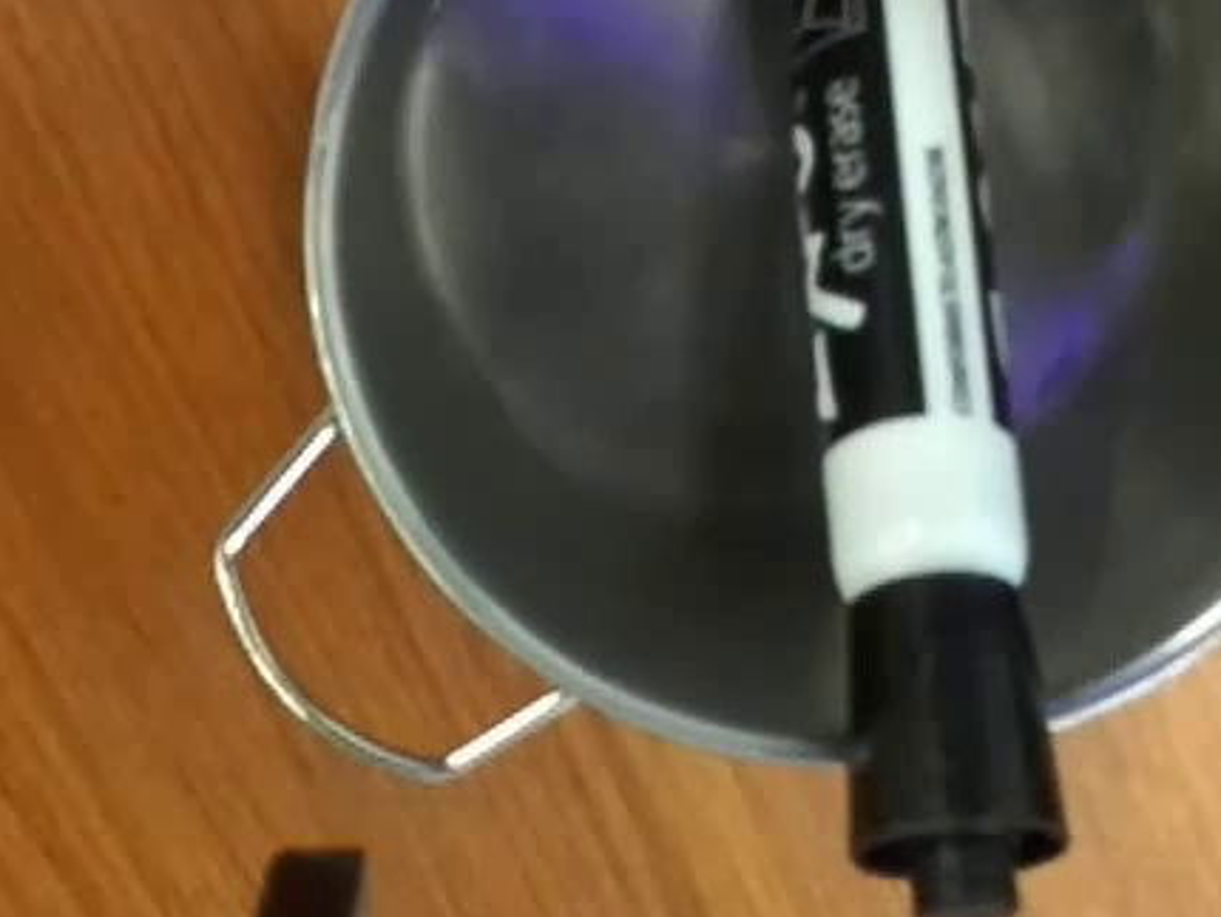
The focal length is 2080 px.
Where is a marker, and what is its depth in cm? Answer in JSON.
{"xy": [898, 166], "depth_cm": 19.2}
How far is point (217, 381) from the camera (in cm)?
25.0
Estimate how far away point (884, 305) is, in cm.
18.8
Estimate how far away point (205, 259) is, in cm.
24.5
